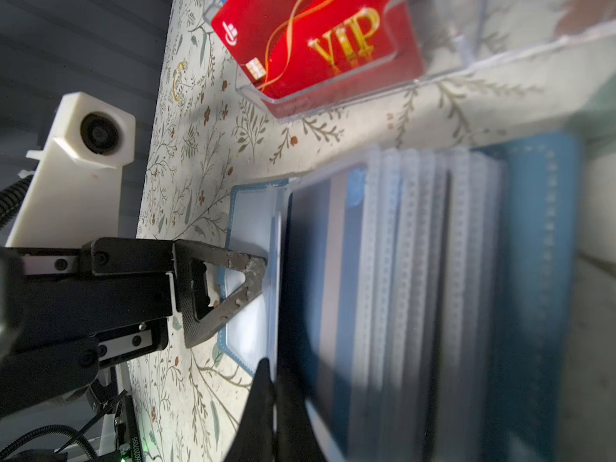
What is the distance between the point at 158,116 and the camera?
41.8 cm

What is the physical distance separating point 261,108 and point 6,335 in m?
0.158

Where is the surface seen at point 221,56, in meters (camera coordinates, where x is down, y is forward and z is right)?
(-0.155, 0.232, -0.082)

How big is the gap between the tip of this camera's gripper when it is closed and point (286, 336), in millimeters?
13

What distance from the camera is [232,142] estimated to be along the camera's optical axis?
7.81 inches

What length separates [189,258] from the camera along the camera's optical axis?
161 millimetres

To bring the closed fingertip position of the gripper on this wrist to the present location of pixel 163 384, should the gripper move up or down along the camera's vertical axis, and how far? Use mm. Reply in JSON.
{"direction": "down", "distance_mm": 106}

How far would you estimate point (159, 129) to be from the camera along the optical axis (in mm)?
402

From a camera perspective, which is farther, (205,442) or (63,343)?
(205,442)

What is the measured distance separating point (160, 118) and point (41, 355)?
0.403 metres

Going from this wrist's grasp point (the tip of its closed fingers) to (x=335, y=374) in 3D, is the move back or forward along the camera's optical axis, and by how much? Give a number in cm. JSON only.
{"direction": "back", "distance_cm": 2.5}

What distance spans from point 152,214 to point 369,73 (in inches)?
15.56

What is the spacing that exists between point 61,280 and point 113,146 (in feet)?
0.239

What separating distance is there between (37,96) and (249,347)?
543 millimetres

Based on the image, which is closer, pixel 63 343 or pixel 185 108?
pixel 63 343

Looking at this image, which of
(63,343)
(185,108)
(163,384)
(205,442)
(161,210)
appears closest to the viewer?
(63,343)

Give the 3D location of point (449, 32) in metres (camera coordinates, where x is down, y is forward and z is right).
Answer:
(-0.060, 0.088, 0.045)

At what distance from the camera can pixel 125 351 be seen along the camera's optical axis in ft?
0.466

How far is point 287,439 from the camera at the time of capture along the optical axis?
0.198ft

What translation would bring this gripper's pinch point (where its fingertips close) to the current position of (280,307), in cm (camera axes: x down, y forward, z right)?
(-2.0, 0.9, 0.2)

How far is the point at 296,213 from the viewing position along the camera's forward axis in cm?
10.3

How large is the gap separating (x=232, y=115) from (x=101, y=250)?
13.3 cm

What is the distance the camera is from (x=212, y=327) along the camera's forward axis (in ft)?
0.488

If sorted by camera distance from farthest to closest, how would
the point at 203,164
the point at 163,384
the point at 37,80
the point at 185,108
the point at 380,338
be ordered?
the point at 37,80 → the point at 185,108 → the point at 163,384 → the point at 203,164 → the point at 380,338

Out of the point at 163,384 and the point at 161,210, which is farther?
the point at 161,210

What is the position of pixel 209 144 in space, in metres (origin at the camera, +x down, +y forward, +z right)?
(-0.076, 0.234, -0.094)

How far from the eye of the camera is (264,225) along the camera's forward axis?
0.144 m
